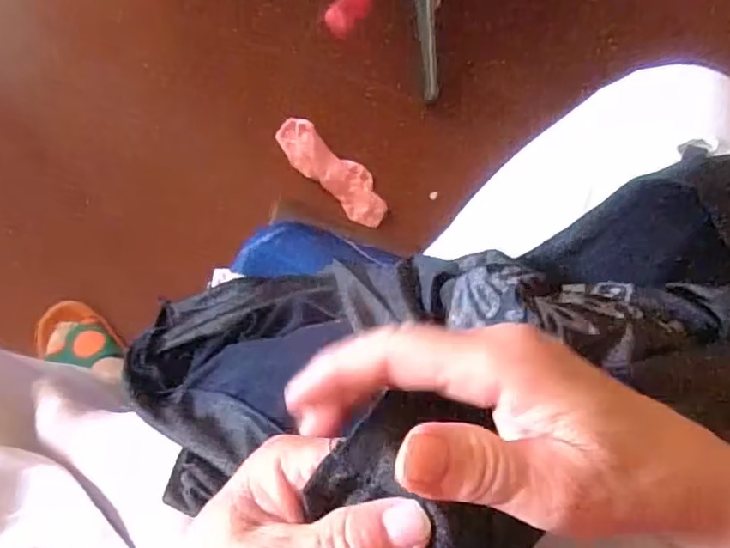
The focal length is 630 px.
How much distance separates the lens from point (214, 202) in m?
1.02

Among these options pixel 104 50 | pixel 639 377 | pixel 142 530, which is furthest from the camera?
pixel 104 50

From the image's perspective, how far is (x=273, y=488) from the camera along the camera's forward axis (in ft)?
0.69

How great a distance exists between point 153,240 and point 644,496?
36.10 inches

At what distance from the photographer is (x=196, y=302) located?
1.418 feet

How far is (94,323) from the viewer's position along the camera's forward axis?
2.846 ft

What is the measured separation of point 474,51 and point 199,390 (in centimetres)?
84.6

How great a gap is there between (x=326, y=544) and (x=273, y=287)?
0.24m

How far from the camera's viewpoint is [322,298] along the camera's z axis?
0.40 metres

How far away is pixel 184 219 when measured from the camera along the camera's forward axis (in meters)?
1.01

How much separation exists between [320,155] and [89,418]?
61.5 cm

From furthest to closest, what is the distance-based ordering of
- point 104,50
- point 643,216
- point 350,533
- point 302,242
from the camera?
point 104,50
point 302,242
point 643,216
point 350,533

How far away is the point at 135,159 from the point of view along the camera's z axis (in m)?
0.98

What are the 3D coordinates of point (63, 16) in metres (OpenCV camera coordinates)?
(-0.436, -0.367, 0.948)

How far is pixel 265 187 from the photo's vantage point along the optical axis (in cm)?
102.4

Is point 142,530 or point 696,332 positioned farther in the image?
point 142,530

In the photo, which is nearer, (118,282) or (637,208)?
(637,208)

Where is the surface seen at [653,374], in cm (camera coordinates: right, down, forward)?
(13.3, 4.7, 28.4)

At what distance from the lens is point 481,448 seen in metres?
0.18

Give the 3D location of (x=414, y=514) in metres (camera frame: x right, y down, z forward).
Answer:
(0.016, 0.076, 0.190)

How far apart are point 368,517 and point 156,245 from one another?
2.880 ft

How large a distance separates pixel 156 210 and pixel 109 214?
6.9 cm

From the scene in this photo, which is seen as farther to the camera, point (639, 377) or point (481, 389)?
point (639, 377)
